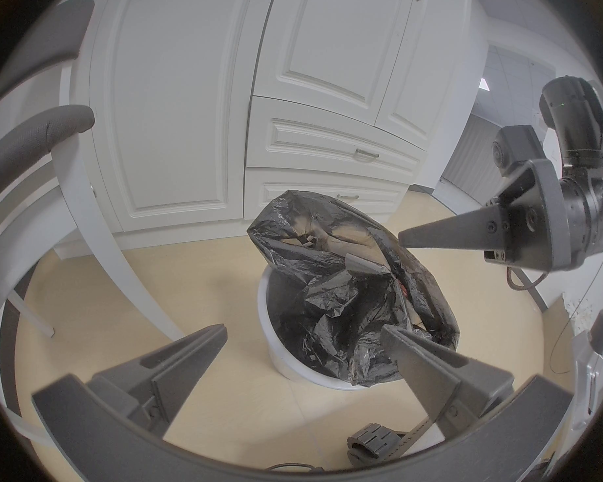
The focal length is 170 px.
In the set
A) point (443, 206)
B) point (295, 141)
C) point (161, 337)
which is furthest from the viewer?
point (443, 206)

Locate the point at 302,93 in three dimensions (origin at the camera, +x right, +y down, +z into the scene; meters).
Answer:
(0.004, -0.375, 0.349)

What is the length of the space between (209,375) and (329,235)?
0.374 m

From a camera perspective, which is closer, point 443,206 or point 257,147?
point 257,147

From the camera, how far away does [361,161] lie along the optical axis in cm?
55.3

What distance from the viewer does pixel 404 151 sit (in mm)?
584

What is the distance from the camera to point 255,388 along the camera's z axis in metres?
0.272

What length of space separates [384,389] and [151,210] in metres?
0.785

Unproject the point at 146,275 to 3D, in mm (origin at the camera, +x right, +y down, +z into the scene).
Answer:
(-463, 102, 389)

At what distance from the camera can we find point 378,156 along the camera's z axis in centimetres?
54.7

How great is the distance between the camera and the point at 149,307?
0.565 ft

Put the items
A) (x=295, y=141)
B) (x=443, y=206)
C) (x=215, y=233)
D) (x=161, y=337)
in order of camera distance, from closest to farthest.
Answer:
(x=161, y=337)
(x=295, y=141)
(x=215, y=233)
(x=443, y=206)

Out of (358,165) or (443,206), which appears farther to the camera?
(443,206)

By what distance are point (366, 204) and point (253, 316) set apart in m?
0.651

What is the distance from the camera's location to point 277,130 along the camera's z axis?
0.392 metres

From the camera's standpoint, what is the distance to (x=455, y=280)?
683 mm

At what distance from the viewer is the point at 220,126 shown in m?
0.337

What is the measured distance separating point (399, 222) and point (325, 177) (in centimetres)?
71.1

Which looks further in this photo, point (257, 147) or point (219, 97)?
point (257, 147)

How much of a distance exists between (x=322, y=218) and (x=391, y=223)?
0.938 meters

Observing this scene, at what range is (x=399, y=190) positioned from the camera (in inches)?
29.72

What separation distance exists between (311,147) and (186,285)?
53.2 cm

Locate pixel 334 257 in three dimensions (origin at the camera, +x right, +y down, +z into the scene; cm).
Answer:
(3.5, 1.7, 18.0)
